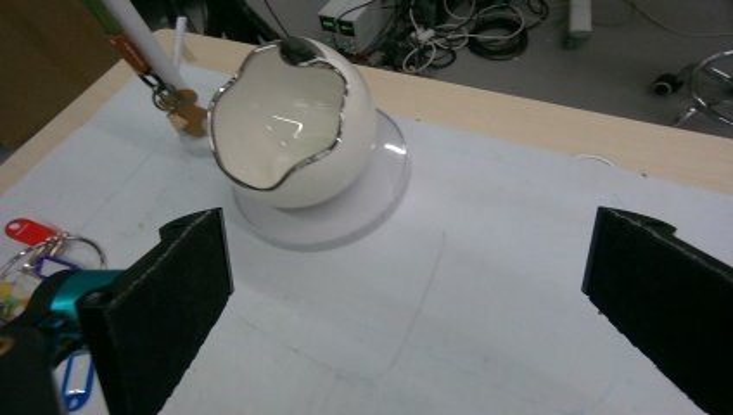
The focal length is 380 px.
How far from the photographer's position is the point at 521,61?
1338 millimetres

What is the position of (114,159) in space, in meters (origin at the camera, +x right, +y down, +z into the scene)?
(-0.281, -0.053, 0.418)

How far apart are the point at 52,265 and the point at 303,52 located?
0.300 metres

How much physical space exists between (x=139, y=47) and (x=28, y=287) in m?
0.234

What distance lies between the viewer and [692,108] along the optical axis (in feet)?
3.557

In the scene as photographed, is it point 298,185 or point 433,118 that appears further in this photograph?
point 433,118

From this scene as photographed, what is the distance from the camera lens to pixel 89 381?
11.30 inches

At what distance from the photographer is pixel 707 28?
1271 mm

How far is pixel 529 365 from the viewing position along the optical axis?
0.246 m

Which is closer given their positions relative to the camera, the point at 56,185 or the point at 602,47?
the point at 56,185

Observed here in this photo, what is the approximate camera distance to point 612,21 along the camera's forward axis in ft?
4.477

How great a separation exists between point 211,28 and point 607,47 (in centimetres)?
137.2

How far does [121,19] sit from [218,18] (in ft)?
3.804

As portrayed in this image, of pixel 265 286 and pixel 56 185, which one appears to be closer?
pixel 265 286

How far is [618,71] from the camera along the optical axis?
1.236m

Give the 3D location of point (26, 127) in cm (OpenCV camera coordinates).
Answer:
(-134.3, -31.6, 147.8)

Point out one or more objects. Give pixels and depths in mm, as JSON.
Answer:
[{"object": "white eggshell-shaped bowl", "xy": [289, 130], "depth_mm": 351}]

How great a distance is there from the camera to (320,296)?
0.295 meters
